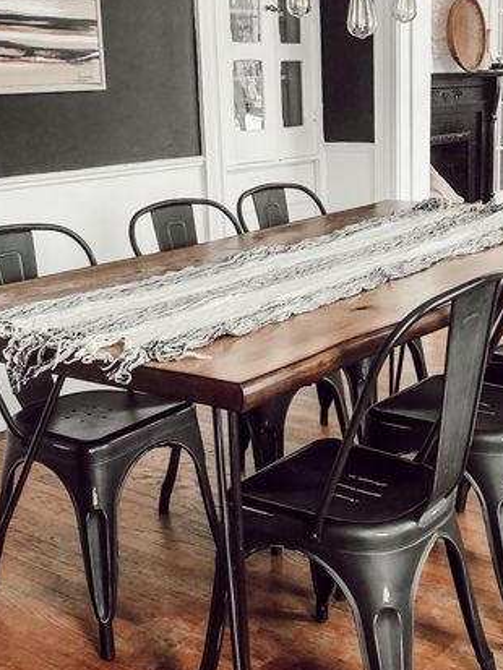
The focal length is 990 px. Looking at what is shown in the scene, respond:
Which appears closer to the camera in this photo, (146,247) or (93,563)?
(93,563)

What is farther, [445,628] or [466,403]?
[445,628]

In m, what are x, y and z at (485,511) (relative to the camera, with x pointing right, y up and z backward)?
(0.54, -0.41, -2.29)

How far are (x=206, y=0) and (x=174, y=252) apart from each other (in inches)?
72.0

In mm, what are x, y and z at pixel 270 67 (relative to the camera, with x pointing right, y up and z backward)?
(90, 1295, -4742)

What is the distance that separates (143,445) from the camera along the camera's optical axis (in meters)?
2.40

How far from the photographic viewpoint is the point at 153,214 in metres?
3.29

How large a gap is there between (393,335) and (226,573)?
59 cm

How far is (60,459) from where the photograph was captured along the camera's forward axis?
2.34 meters

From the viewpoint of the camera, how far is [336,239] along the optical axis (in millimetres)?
3013

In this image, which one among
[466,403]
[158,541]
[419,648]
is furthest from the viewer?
[158,541]

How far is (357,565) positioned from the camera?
1.86 m

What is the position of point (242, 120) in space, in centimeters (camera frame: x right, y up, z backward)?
(-4, 101, -465)

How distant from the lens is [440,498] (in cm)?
197

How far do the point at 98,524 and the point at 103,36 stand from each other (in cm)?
230

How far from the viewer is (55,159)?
3849 mm

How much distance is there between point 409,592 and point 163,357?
2.10ft

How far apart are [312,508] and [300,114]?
3.36 metres

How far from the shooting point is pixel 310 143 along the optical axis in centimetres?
503

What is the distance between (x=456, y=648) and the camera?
2.28 meters

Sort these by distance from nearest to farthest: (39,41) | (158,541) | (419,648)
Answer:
(419,648) → (158,541) → (39,41)

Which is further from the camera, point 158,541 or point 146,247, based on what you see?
point 146,247

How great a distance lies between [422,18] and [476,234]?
7.71 ft
